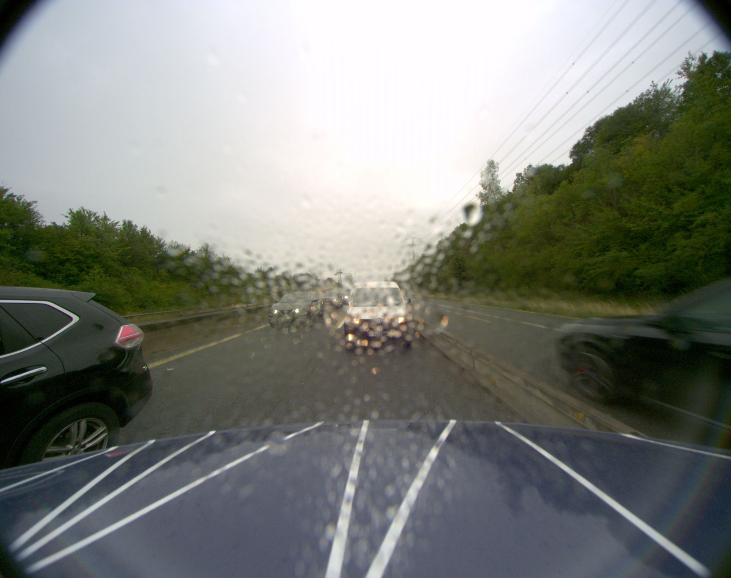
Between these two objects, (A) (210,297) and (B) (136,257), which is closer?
(B) (136,257)

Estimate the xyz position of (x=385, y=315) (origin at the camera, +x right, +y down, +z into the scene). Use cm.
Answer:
(47, 62, 661)

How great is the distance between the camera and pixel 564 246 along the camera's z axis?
1848cm

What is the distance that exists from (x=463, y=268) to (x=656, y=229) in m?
23.2

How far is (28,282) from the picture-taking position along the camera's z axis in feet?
75.1

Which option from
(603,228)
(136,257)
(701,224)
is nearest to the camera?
(701,224)

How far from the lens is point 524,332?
8.81m

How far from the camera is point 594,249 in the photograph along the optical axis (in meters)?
14.7

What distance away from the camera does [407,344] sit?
6.31m

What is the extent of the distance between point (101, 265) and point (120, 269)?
175 cm

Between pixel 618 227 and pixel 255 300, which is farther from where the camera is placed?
pixel 255 300

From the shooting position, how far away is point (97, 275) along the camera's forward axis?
27.8m

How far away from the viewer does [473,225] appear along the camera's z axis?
5001cm

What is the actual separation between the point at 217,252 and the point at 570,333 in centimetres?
5968

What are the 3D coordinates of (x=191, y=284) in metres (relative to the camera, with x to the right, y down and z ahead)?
(-30.01, -1.34, 43.84)

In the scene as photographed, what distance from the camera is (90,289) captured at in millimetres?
26227

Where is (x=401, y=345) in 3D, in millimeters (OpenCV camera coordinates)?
(832, 1280, 6181)

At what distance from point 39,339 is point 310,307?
9205mm

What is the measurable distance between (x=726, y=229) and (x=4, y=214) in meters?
48.0

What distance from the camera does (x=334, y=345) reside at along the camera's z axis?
25.9 feet

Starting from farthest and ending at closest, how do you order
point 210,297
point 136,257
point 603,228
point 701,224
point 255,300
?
point 255,300 → point 210,297 → point 136,257 → point 603,228 → point 701,224

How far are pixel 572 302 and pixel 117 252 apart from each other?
49.8 m

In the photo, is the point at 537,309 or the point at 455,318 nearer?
the point at 455,318
